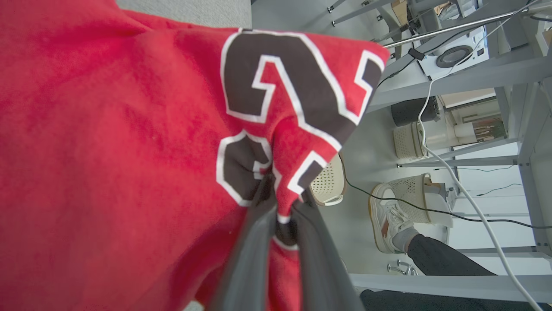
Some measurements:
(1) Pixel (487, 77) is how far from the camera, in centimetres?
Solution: Pixel (487, 77) sits about 52.3 centimetres away.
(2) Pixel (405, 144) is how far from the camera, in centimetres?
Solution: Pixel (405, 144) sits about 159.3 centimetres away.
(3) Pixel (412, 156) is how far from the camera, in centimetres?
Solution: Pixel (412, 156) sits about 165.5 centimetres away.
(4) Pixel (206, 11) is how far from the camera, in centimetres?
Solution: Pixel (206, 11) sits about 20.8 centimetres away.
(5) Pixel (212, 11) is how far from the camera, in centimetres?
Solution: Pixel (212, 11) sits about 21.5 centimetres away.
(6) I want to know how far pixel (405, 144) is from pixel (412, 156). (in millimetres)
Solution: It comes to 145 millimetres.
